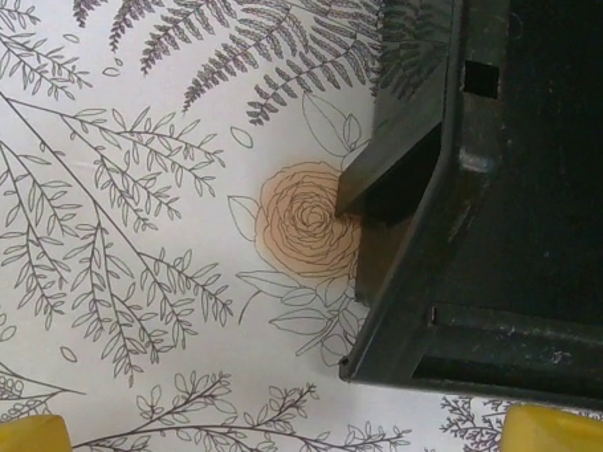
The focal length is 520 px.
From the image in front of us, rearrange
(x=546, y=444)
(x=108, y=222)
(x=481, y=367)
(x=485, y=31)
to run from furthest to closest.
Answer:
1. (x=108, y=222)
2. (x=481, y=367)
3. (x=485, y=31)
4. (x=546, y=444)

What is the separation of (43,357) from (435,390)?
10.6cm

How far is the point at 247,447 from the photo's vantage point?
0.145 metres

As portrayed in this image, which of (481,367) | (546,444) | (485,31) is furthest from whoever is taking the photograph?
(481,367)

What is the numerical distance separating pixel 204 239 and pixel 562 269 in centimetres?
12.3

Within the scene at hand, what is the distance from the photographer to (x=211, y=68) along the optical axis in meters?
0.173

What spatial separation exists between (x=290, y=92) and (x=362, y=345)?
9.5cm

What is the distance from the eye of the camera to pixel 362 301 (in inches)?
6.36

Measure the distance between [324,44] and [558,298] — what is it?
0.393ft

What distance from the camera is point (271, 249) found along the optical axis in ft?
0.530

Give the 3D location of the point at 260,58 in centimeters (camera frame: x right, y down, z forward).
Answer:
(-1.4, -5.7, 17.8)

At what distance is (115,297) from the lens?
0.146m

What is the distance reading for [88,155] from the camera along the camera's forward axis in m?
0.155

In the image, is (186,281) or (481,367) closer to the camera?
(481,367)

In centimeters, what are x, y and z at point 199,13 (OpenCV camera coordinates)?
(-3.5, -7.2, 17.7)

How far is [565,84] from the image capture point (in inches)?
8.00

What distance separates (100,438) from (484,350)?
0.341 ft

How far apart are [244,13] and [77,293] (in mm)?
109

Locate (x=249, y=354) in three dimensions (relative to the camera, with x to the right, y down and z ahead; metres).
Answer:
(-0.016, 0.038, 0.152)

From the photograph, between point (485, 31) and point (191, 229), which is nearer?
point (485, 31)

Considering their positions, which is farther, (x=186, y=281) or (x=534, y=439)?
(x=186, y=281)

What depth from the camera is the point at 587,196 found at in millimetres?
193

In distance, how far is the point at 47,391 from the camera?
0.136 m
